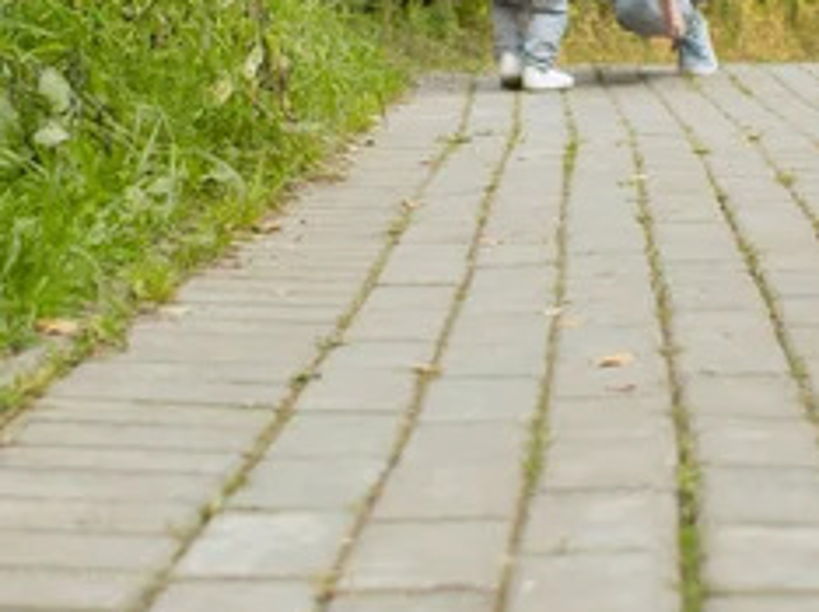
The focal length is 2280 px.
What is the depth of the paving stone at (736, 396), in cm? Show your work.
Opposite edges: (686, 396), (796, 396)
True span ≈ 18.9 cm
Apparent span = 796 − 686 = 110 px
Depth = focal length × true span / apparent span = 2280 × 18.9 / 110 = 391.7 cm
